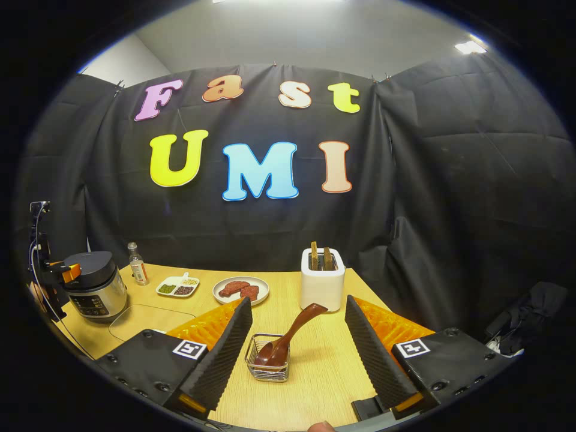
- is the camera less than 560 millimetres away from the point at (253, 252)
1: No 2: Yes
- 1: No
- is the camera less than 500 millimetres away from the point at (374, 116)
1: Yes 2: No
- 2: No
- is the camera less than 400 millimetres away from the point at (395, 233)
1: No 2: Yes
- 1: No
- is the camera less than 1700 millimetres away from the point at (193, 266)
1: Yes 2: No
- 1: Yes
